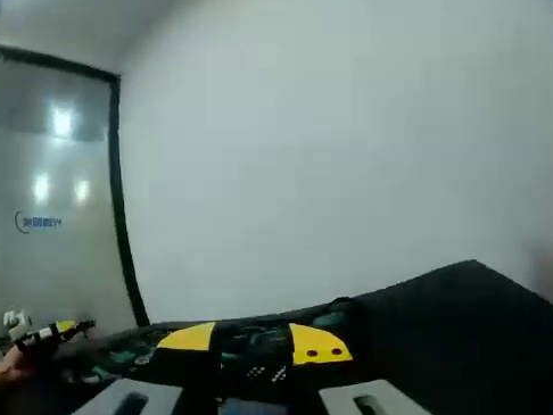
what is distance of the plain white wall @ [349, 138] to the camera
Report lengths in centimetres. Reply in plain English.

The camera is 56.6 centimetres from the plain white wall @ [349, 138].

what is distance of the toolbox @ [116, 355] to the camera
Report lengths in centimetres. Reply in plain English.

The camera is 33.9 centimetres from the toolbox @ [116, 355].

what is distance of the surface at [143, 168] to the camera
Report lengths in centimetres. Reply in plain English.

The camera is 96.5 centimetres from the surface at [143, 168].

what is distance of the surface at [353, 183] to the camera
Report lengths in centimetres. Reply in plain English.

The camera is 56.2 centimetres from the surface at [353, 183].

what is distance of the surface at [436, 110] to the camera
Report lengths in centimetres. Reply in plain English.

The camera is 45.7 centimetres from the surface at [436, 110].

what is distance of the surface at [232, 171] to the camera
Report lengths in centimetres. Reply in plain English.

The camera is 72.8 centimetres from the surface at [232, 171].

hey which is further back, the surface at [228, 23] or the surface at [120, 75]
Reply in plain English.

Farther: the surface at [120, 75]

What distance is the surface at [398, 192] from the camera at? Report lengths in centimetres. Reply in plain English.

Roughly 51.0 centimetres.

